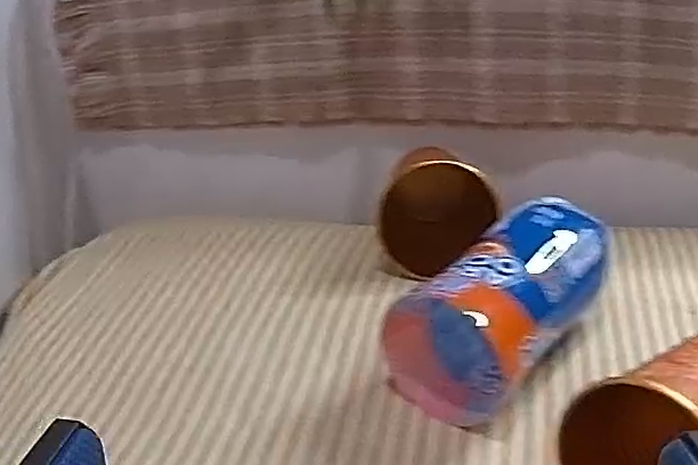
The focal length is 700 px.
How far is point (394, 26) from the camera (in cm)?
42.5
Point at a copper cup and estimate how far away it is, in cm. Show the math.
Location: (436, 209)
Edge pixels: (384, 253), (472, 166)
Size in the image = √((472 - 384)² + (253 - 166)²) = 124 px
Real size ≈ 6.9 cm
Distance = focal length × real size / size in the image = 700 × 6.9 / 124 = 39.0 cm
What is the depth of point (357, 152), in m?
0.47
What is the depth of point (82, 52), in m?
0.45
